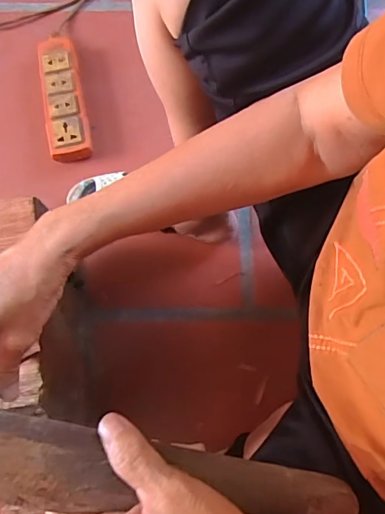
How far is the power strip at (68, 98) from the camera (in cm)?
72.4
